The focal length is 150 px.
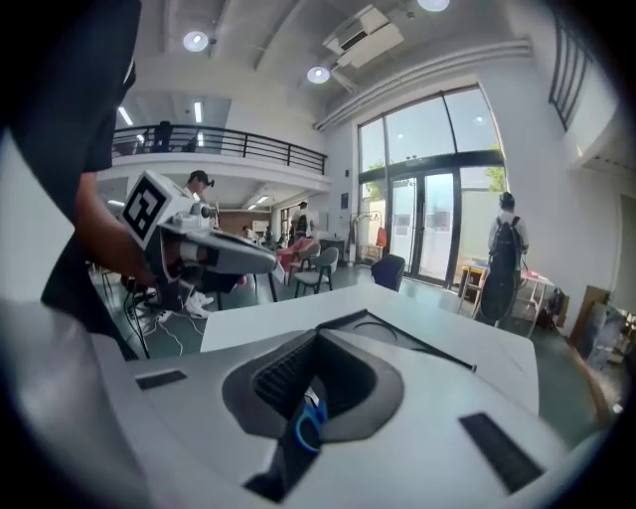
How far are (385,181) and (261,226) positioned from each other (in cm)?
457.6

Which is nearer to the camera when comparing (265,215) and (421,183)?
(421,183)

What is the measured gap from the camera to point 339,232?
4.624 m

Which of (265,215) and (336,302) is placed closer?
(336,302)

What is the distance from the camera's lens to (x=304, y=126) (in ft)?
13.231

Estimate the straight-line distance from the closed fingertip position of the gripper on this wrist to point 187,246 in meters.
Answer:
0.154

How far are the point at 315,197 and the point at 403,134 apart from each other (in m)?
3.539

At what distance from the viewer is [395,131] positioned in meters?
3.015

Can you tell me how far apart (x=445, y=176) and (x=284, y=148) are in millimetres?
4177

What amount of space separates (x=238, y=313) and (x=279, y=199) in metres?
5.374

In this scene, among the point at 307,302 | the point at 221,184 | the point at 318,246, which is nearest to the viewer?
the point at 307,302

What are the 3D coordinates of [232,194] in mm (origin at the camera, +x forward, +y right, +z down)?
(4720, -3183, -2213)

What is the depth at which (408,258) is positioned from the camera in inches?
128.07

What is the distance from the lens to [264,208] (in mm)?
5579

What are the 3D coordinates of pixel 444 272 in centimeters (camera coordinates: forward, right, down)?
(260.8, 261.3, 36.2)

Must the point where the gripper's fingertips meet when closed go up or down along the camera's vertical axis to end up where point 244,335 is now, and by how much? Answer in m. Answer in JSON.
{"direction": "down", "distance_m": 0.163}

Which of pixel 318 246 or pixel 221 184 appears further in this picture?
pixel 221 184

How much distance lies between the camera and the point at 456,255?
2373mm

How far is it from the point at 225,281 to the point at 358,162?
494.7cm

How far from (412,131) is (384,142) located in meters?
0.841

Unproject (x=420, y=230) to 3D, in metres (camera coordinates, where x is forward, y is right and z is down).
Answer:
(2.962, 2.249, -0.572)

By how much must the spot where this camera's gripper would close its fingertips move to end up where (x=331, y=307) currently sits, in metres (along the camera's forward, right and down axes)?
(0.425, 0.048, 0.138)

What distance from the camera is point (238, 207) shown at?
17.281 feet

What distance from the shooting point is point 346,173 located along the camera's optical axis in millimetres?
4165

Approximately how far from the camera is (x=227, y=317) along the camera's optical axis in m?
0.419

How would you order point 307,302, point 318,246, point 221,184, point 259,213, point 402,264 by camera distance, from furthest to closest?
1. point 259,213
2. point 221,184
3. point 318,246
4. point 402,264
5. point 307,302

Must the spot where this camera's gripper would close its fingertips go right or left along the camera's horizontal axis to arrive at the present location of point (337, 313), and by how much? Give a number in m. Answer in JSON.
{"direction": "right", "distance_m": 0.065}
